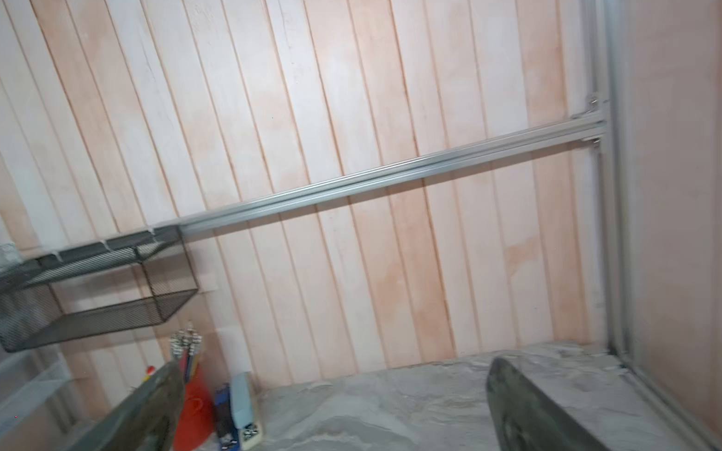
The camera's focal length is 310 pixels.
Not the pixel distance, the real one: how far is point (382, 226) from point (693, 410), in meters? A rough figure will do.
0.51 meters
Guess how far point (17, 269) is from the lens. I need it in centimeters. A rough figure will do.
53 centimeters
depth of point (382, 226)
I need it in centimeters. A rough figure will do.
60 centimeters
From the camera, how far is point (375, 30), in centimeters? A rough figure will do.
50 centimeters
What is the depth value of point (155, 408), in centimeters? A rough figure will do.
8 centimeters
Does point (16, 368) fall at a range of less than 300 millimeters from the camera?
no
